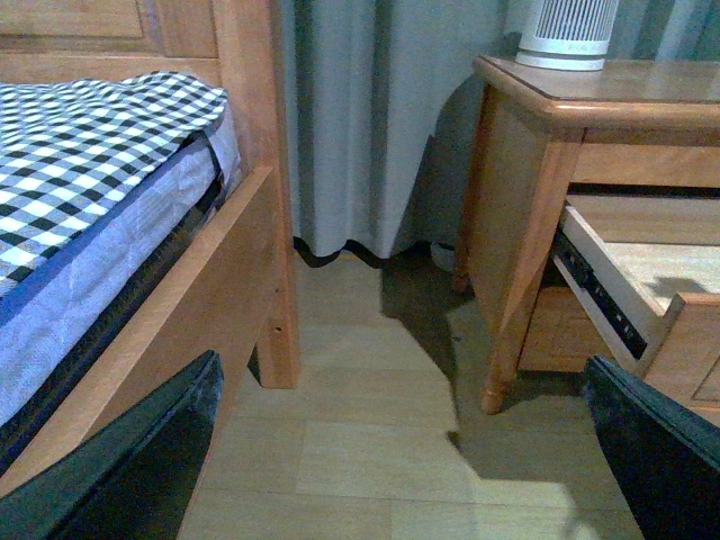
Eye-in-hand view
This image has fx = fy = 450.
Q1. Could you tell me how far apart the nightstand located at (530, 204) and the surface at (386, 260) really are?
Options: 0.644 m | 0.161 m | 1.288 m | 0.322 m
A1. 0.644 m

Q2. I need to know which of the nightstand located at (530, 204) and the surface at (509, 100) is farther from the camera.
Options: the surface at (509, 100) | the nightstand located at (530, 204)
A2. the surface at (509, 100)

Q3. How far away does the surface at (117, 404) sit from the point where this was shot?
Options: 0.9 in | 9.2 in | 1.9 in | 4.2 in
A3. 9.2 in

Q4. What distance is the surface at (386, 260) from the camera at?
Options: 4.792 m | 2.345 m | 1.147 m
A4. 1.147 m

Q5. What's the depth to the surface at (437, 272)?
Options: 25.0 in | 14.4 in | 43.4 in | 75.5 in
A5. 43.4 in

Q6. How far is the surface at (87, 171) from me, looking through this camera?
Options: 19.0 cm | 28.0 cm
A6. 28.0 cm

